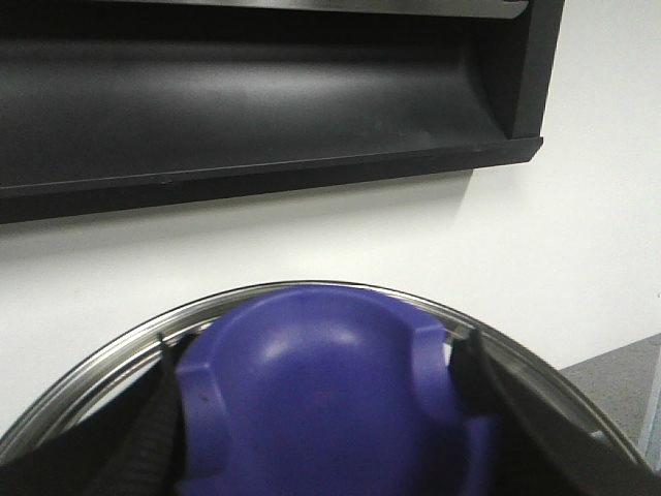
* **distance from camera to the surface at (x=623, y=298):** 691 mm
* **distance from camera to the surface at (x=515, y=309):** 602 mm
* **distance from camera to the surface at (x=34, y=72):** 301 mm
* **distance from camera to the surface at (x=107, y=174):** 310 mm
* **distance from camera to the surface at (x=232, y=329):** 96 mm
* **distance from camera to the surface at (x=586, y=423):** 158 mm
